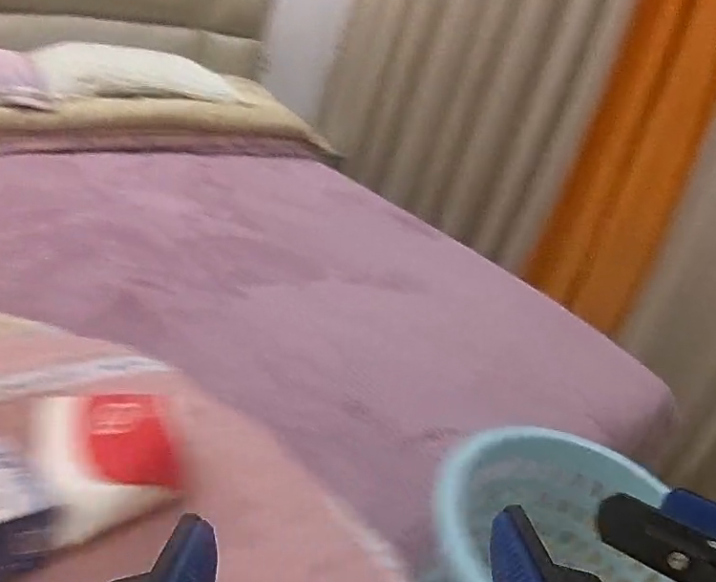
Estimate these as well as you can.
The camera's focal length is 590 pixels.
camera to pixel (551, 59) distance pls 1.85 m.
From the viewpoint of this shot, is pixel (532, 157) under 1 m away? Answer yes or no. No.
Judging by depth only, is pixel (11, 565) nearer to the viewer than pixel (395, 215)? Answer yes or no. Yes.
What's the camera's distance to pixel (334, 10)? Its depth is about 2.60 m.
